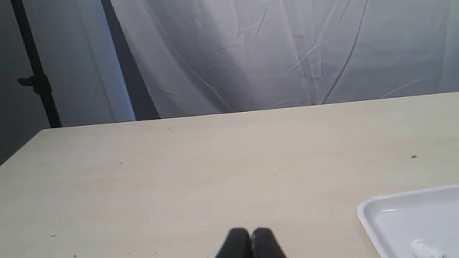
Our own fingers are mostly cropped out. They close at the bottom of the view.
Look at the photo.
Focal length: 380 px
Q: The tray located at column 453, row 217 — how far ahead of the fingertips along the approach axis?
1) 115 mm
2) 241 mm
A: 2
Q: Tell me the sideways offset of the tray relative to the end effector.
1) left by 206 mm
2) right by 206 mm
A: 2
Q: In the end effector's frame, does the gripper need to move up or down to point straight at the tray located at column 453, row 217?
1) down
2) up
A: 1
